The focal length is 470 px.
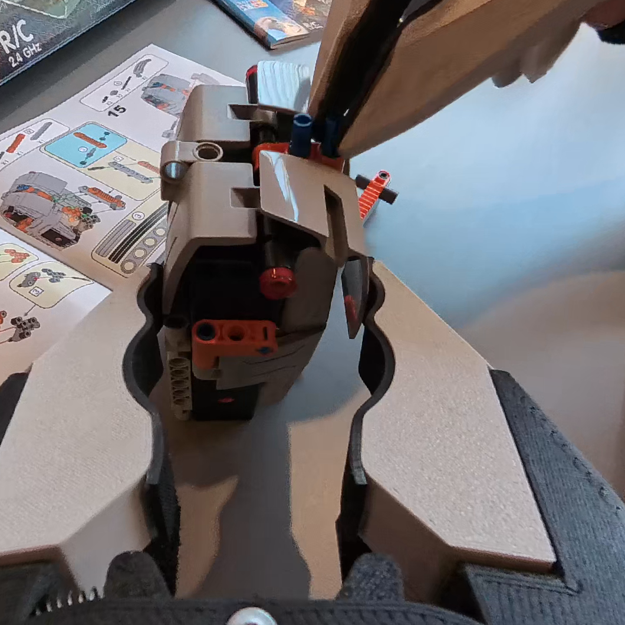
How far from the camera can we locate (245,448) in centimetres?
18.9

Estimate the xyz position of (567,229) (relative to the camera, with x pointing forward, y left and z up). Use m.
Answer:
(0.299, -0.147, 0.050)

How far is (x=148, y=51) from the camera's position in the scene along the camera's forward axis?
32.1 cm

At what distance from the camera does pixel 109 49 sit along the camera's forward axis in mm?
314

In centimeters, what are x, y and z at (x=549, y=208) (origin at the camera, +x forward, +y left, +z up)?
(30.7, -14.1, 6.4)

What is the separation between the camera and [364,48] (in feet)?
0.360

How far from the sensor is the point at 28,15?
0.249 m

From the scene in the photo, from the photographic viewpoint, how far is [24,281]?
192 millimetres

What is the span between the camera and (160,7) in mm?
356

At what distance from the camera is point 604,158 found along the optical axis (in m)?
0.348

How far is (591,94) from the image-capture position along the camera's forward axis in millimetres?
394
